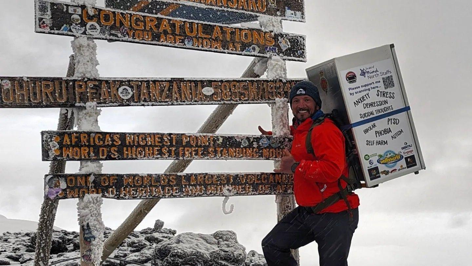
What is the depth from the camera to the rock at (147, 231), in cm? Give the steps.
Opposite edges: (139, 233), (153, 229)
True span across the view ≈ 30.8 cm
Apparent span = √((153 − 139)² + (233 − 229)²) = 15 px
Focal length ≈ 380 px
Distance = focal length × true span / apparent span = 380 × 30.8 / 15 = 780.3 cm
